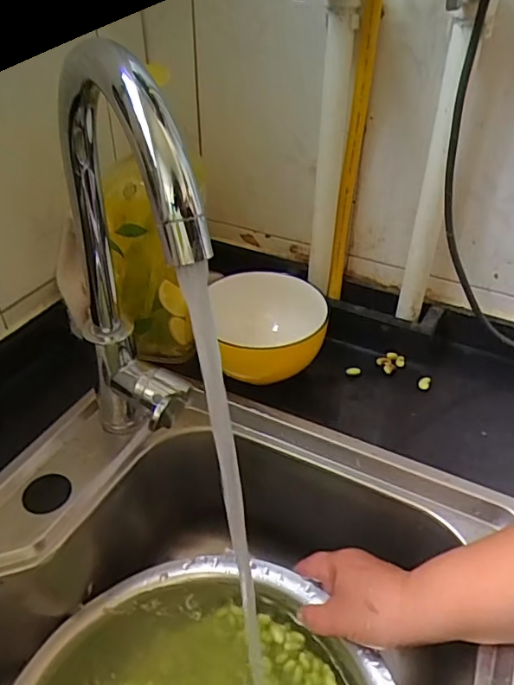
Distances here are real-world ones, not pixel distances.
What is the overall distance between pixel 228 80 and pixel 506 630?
0.560 meters

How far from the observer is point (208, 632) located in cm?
48.7

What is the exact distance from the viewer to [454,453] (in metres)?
0.500

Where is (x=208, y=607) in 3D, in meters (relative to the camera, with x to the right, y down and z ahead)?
(-0.043, 0.235, 0.485)

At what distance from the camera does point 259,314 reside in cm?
60.2

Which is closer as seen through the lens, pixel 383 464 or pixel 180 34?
pixel 383 464

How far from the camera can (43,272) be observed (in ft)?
1.932

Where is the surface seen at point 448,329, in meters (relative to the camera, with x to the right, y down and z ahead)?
(0.213, -0.015, 0.608)

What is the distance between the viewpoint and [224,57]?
1.889ft

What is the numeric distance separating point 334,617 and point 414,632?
6.1 centimetres

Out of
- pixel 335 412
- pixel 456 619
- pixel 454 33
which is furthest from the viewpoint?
pixel 335 412

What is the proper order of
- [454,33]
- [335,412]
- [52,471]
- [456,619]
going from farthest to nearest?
[335,412] → [52,471] → [454,33] → [456,619]

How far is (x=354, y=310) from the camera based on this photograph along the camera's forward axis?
0.606 m

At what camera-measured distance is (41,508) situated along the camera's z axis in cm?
45.1

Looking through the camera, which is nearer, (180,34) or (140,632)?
(140,632)

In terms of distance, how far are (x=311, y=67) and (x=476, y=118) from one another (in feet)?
0.523

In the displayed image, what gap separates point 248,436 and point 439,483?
177 millimetres

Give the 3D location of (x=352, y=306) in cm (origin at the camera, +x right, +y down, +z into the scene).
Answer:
(10.6, -4.0, 60.6)

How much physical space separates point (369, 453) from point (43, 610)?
1.034ft

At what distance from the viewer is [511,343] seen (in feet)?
1.920

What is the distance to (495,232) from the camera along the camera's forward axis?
21.57 inches

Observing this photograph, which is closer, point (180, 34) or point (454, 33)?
point (454, 33)

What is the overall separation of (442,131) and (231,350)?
271mm
